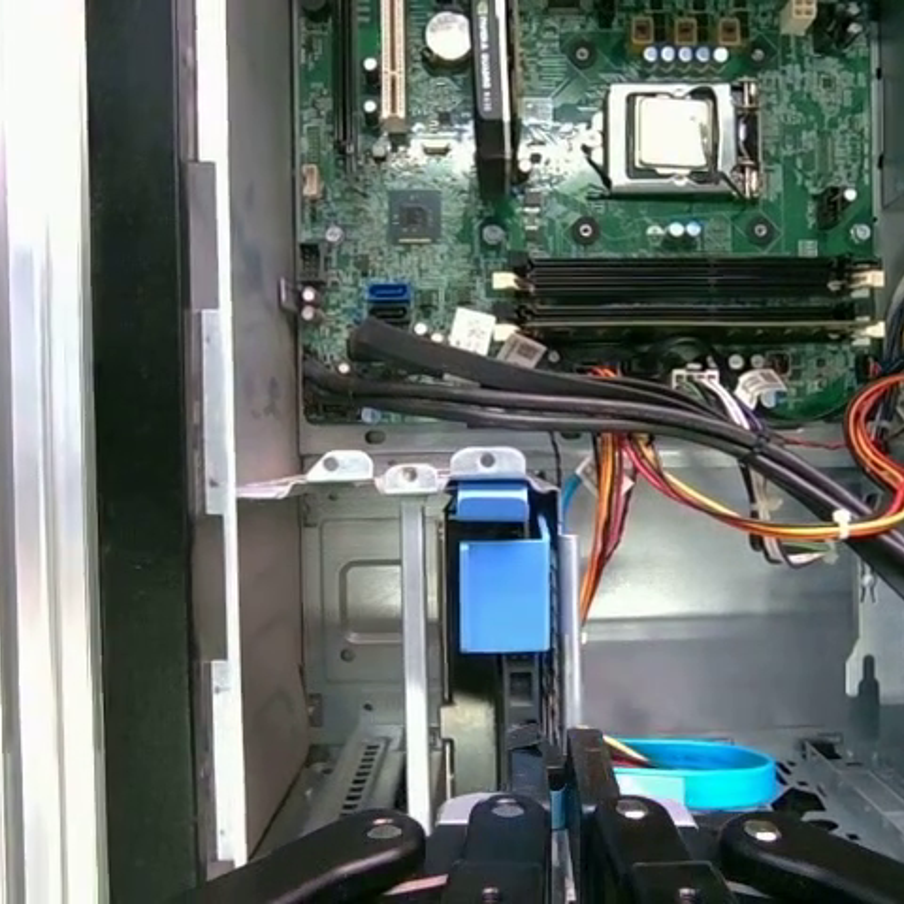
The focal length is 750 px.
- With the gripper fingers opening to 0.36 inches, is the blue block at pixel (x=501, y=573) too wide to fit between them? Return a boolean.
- true
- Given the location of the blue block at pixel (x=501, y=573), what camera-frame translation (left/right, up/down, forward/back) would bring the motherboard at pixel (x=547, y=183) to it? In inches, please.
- left 0.7 inches; down 5.6 inches; back 5.5 inches
